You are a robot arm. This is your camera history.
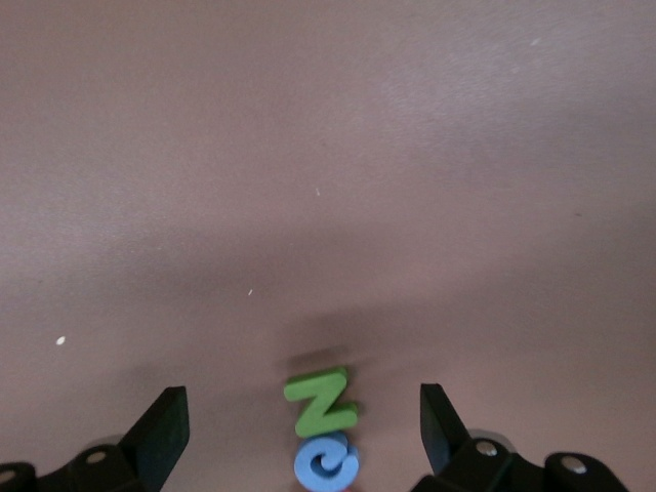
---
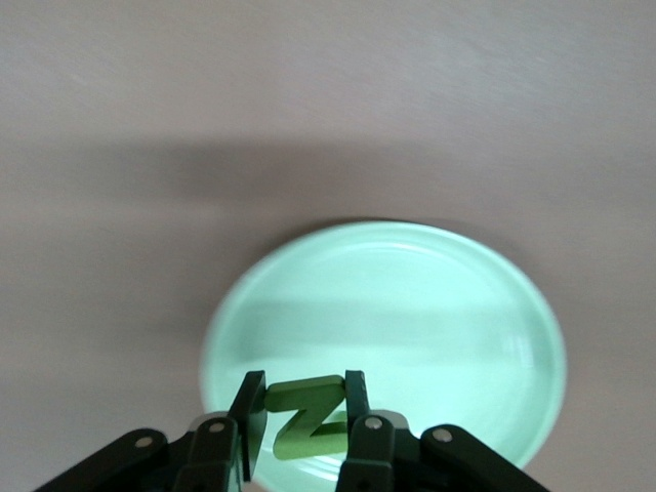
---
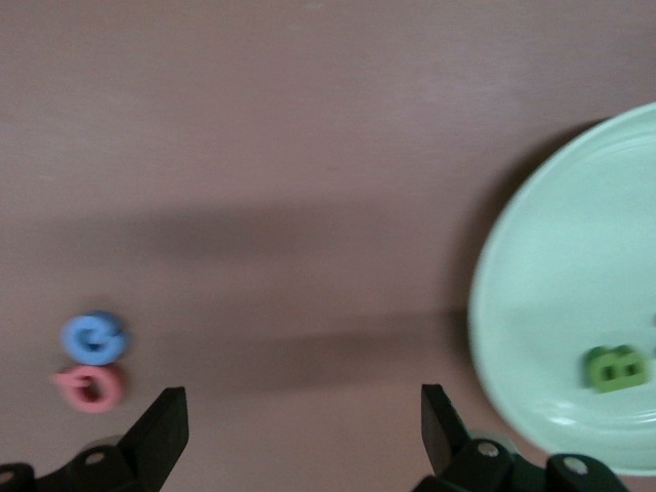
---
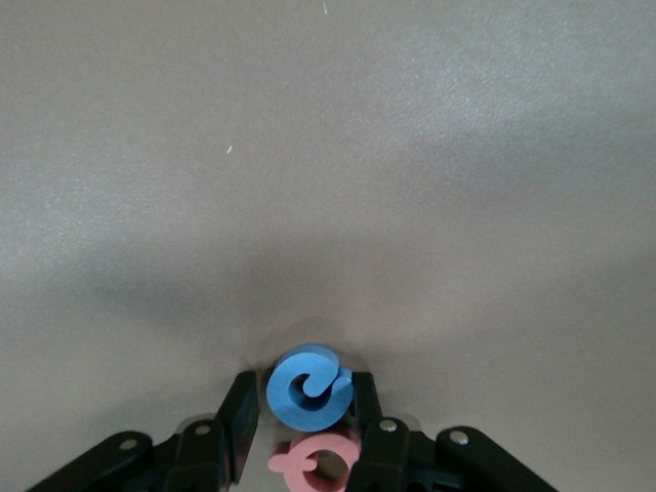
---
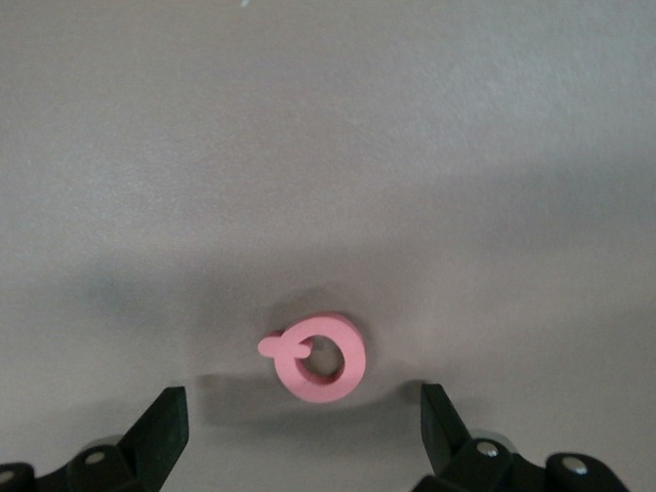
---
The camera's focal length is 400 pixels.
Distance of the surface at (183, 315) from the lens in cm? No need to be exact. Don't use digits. Fifteen centimetres.
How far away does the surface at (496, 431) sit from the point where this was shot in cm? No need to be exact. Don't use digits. Fifteen centimetres.
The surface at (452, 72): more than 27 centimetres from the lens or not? No.
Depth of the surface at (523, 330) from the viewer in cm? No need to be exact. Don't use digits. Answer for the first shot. Nineteen centimetres.
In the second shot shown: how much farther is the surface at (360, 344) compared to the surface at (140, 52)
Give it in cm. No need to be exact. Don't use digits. Four centimetres.
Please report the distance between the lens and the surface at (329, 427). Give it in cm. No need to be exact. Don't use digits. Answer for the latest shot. Fifteen centimetres.
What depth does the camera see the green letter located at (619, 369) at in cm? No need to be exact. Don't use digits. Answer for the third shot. Twenty-two centimetres.
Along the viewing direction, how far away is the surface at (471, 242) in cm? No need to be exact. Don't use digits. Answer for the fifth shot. Fourteen centimetres.
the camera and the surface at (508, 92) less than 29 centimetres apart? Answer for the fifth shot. Yes.
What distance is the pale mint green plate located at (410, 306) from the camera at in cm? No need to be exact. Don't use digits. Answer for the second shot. Twenty-three centimetres.
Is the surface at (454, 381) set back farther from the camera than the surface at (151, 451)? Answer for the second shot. Yes.
